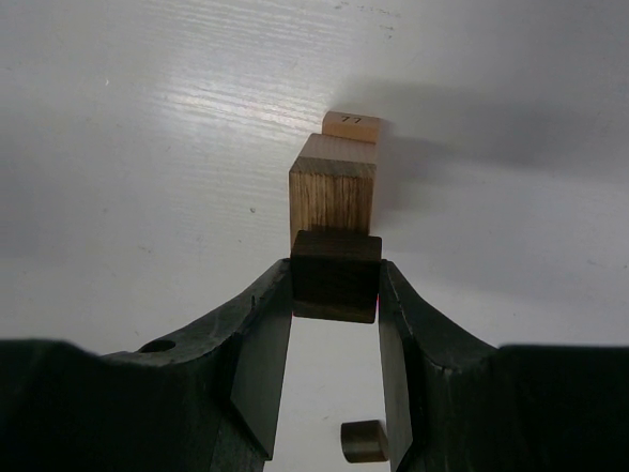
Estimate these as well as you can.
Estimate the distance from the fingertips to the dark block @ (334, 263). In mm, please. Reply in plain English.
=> The gap from the gripper tips to the dark block @ (334, 263) is around 9 millimetres.
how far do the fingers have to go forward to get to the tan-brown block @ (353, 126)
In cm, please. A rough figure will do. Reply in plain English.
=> Projected onto the approach axis, the distance from the fingertips to the tan-brown block @ (353, 126) comes to 6 centimetres.
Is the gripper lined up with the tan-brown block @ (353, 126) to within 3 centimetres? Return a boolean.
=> true
